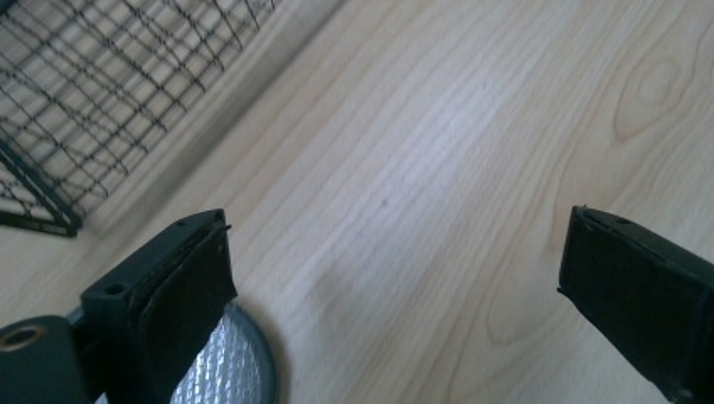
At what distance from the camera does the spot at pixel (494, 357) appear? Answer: 5 inches
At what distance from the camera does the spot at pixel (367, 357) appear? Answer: 6 inches
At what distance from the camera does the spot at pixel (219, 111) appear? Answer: 7 inches
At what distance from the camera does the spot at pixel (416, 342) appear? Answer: 6 inches
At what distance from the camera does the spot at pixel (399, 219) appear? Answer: 6 inches
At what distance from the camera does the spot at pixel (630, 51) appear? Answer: 7 inches
